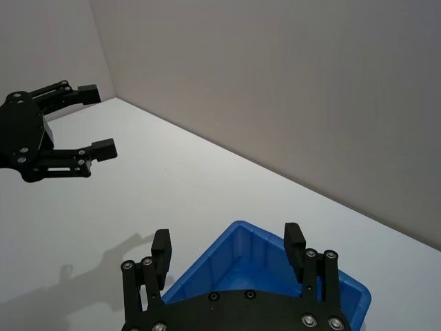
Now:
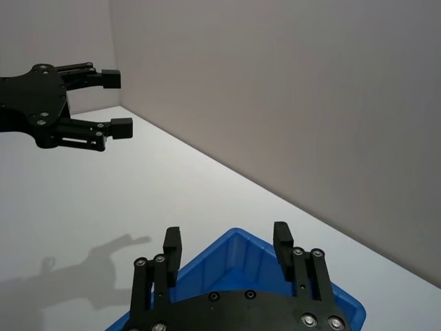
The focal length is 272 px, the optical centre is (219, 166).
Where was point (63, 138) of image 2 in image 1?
[48, 169]
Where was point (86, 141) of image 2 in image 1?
[70, 169]
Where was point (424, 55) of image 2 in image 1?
[424, 15]
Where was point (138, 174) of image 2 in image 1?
[142, 169]
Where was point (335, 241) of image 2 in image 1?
[344, 218]
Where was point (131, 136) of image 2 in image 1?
[116, 155]
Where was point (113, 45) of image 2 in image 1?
[101, 37]
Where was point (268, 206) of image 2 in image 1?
[274, 188]
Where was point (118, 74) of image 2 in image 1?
[95, 89]
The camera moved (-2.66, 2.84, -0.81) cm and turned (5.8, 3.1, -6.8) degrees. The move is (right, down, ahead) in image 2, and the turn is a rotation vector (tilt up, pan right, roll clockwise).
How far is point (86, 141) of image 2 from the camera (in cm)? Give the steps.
Same point in image 1: (70, 169)
Lens distortion: small
Corrected for the turn = (70, 169) rotated by (-5.8, -3.1, 6.8) degrees = (49, 178)
Shift in x = 49 − 86 = -37 px
Pixels from centre = 49 − 219 = -170 px
Depth = (focal length × move right − pixels from centre × move ahead) ÷ shift = (272 × (-2.66) − (-170) × (-0.81)) ÷ (-37) = (-723.52 − 137.7) ÷ (-37) = -861.22 ÷ (-37) = 23.3 cm
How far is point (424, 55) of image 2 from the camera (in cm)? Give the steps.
Same point in image 1: (424, 15)
Lens distortion: small
Corrected for the turn = (424, 15) rotated by (-5.8, -3.1, 6.8) degrees = (407, 76)
Shift in y = 76 − 55 = 21 px
Pixels from centre = 76 − 166 = -90 px
Depth = (focal length × move down − pixels from centre × move ahead) ÷ shift = (272 × 2.84 − (-90) × (-0.81)) ÷ 21 = (772.48 − 72.9) ÷ 21 = 699.58 ÷ 21 = 33.3 cm
